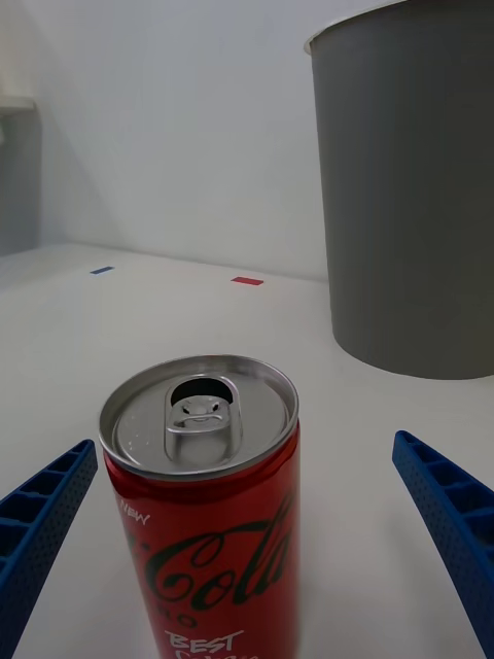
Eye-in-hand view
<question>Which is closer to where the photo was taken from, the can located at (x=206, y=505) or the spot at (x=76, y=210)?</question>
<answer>I'd say the can located at (x=206, y=505).</answer>
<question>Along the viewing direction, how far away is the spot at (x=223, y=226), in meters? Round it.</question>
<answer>It's 0.58 meters away.</answer>
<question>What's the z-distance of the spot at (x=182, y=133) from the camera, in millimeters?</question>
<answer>Approximately 568 millimeters.</answer>
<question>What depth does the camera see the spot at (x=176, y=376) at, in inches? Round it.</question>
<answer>I'd estimate 5 inches.</answer>
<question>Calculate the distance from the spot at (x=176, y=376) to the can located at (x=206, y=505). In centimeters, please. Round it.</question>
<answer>It comes to 4 centimeters.</answer>
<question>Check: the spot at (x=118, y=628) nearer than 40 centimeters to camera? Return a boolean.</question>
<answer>true</answer>
